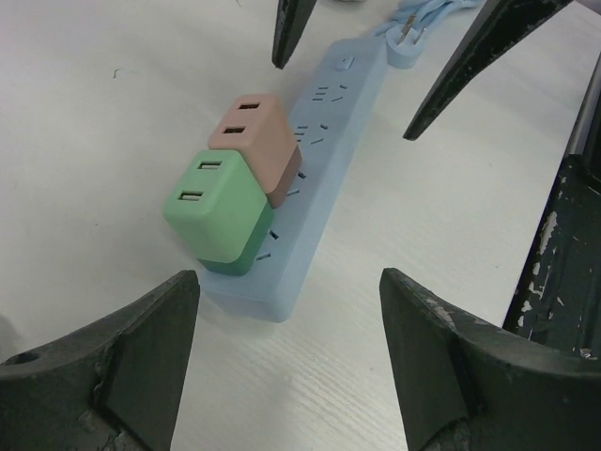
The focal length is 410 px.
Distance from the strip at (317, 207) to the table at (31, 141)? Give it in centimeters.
18 cm
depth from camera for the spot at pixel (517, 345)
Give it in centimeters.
8 cm
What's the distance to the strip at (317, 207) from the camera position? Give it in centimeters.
21 cm
